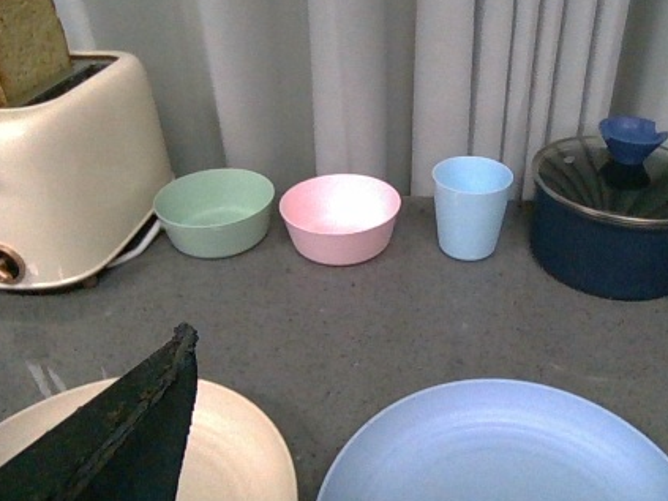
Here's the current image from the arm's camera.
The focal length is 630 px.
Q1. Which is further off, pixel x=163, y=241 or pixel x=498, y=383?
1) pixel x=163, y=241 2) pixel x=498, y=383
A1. 1

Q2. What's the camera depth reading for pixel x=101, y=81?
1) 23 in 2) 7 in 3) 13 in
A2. 1

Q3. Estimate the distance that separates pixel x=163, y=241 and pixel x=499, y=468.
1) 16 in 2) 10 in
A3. 1

